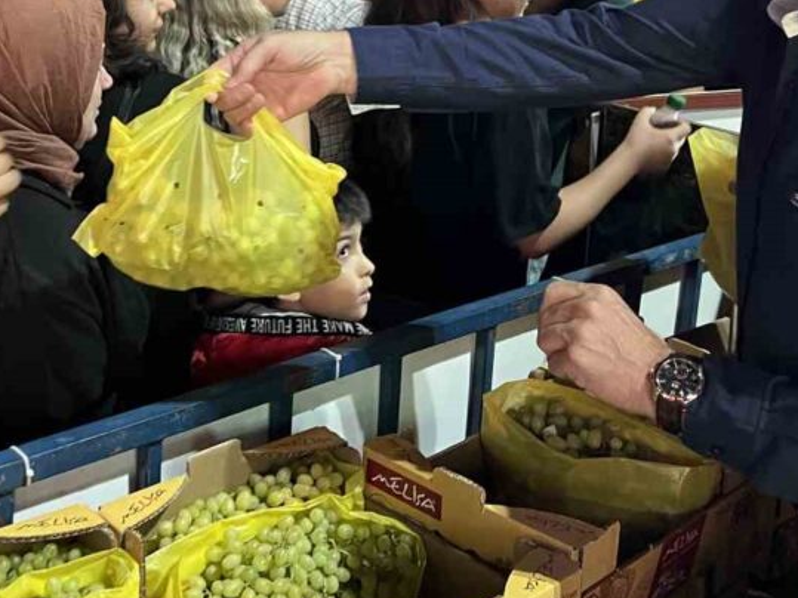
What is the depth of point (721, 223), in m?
2.389
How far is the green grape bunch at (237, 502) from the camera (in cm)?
181.3
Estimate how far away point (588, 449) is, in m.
1.833
